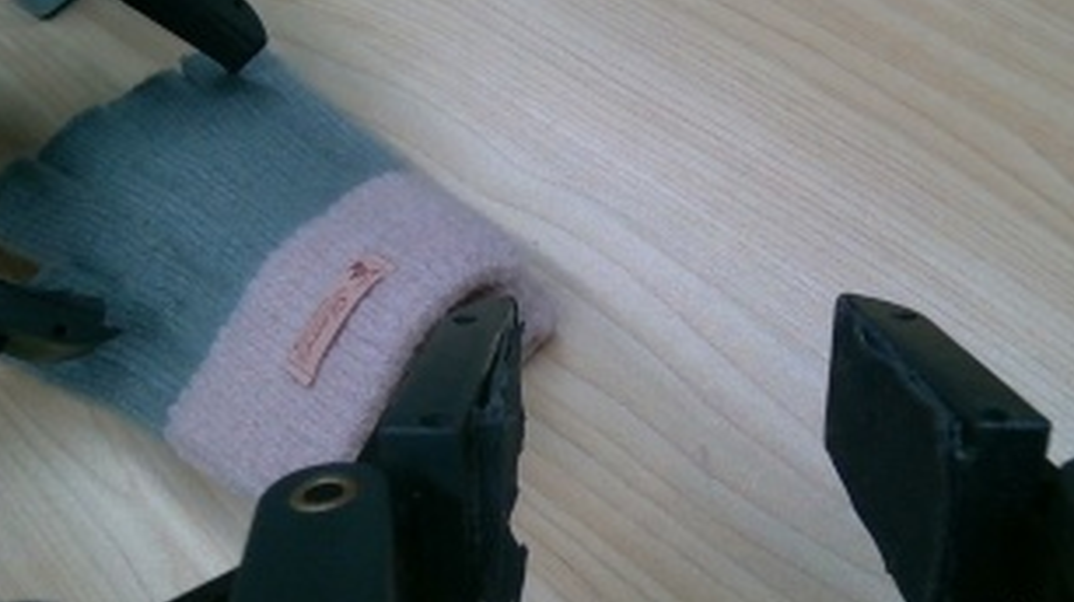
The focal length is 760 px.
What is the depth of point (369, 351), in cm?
16.1
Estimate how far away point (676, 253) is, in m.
0.213
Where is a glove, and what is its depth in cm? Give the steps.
Location: (211, 204)
Edge pixels: (52, 381), (412, 172)
Size in the image = sqrt((412 - 52)^2 + (381 - 172)^2) = 416 px
Real size: about 10.9 cm
Depth = focal length * real size / size in the image = 760 * 10.9 / 416 = 19.9 cm
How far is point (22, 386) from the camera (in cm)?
20.7
